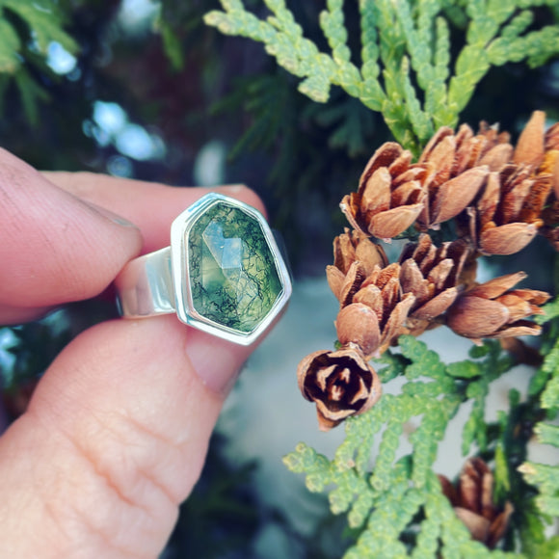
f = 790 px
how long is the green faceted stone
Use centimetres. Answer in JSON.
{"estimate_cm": 1.7}

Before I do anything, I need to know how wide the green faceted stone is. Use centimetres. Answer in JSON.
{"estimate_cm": 1.1}

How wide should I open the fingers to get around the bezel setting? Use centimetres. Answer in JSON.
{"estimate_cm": 1.4}

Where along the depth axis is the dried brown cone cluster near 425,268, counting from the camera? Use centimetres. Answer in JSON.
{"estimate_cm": 8.5}

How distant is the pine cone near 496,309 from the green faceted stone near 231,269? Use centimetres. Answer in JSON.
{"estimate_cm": 3.4}

